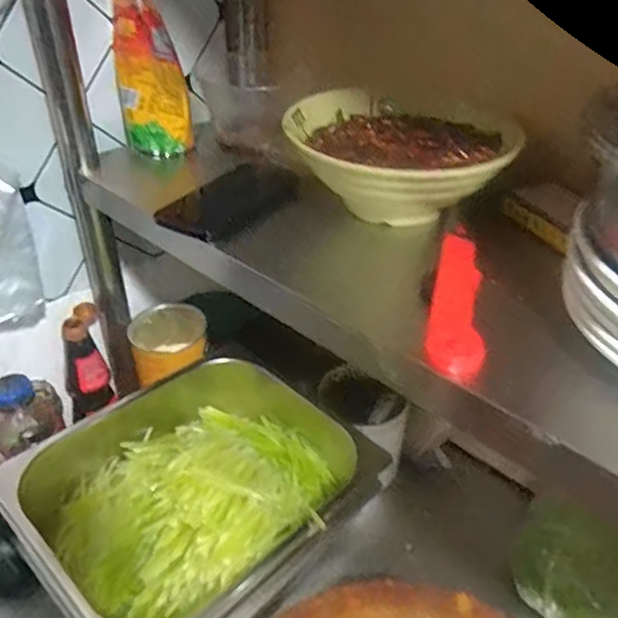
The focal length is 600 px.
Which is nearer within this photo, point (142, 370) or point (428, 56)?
point (142, 370)

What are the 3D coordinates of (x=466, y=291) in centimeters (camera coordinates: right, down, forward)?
(11.8, -1.3, 45.2)

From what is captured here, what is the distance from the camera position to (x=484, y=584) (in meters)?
0.72

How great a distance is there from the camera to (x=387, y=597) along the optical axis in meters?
0.60

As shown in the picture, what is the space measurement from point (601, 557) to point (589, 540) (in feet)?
0.06

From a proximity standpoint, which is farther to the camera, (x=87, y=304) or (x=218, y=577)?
(x=87, y=304)

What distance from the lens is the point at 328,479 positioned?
687 mm

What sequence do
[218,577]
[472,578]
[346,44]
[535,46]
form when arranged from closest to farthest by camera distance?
[218,577] < [472,578] < [346,44] < [535,46]

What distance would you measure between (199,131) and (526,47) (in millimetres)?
543

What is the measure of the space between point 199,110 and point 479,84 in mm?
471

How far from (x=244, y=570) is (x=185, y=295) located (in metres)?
0.50

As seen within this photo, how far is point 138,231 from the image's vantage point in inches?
29.36

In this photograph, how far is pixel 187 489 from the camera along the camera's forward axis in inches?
23.35

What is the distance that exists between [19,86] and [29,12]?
0.251ft

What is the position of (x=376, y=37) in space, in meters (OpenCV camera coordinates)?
(0.098, -0.396, 0.883)

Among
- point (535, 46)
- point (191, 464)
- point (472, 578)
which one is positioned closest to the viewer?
point (191, 464)

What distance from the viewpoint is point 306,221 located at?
63.5 centimetres

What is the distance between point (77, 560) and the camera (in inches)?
23.21

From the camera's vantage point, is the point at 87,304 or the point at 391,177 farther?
the point at 87,304

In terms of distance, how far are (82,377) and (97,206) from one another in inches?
8.45

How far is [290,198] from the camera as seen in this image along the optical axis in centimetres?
62.9

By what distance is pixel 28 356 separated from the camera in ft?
2.50

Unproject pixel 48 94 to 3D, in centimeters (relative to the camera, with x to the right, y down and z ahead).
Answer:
(-27.5, -22.6, 63.8)
